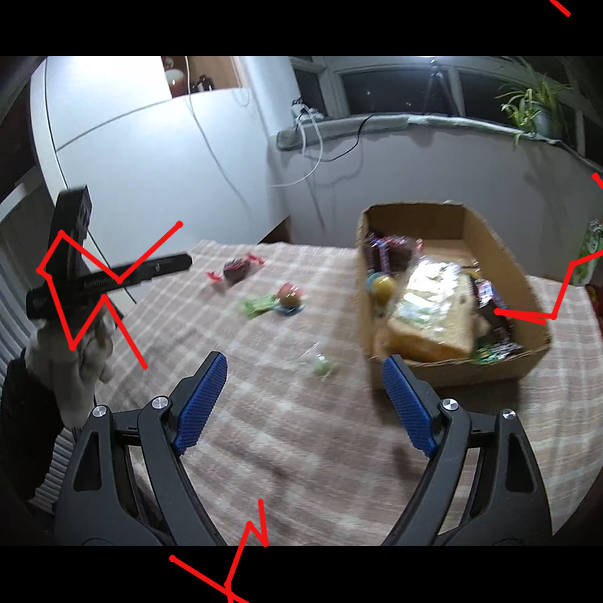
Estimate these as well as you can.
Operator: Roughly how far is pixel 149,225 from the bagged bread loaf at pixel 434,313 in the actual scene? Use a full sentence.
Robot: distance from pixel 149,225 to the bagged bread loaf at pixel 434,313 is roughly 52.4 centimetres
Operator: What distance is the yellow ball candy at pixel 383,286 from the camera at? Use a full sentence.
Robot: Relative to the camera, the yellow ball candy at pixel 383,286 sits at a depth of 22.2 centimetres.
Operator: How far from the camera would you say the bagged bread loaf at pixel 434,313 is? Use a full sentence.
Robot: Looking through the camera, the bagged bread loaf at pixel 434,313 is about 17.7 centimetres away.
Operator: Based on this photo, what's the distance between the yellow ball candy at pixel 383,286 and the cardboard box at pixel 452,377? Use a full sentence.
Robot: The distance separating the yellow ball candy at pixel 383,286 and the cardboard box at pixel 452,377 is roughly 11.5 centimetres.
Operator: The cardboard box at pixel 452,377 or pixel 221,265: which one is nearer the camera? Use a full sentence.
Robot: Depth-wise, of the cardboard box at pixel 452,377 and pixel 221,265, the nearer is the cardboard box at pixel 452,377.
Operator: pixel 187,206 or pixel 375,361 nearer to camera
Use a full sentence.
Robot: Between pixel 187,206 and pixel 375,361, the one more in the foreground is pixel 375,361.
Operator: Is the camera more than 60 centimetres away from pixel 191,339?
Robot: No.
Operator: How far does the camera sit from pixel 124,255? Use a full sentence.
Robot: The scene depth at pixel 124,255 is 36.6 centimetres.
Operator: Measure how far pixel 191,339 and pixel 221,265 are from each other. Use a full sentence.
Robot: The segment joining pixel 191,339 and pixel 221,265 has a length of 17.1 centimetres.
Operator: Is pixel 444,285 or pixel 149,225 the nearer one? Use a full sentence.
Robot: Of pixel 444,285 and pixel 149,225, nearest the camera position is pixel 444,285.
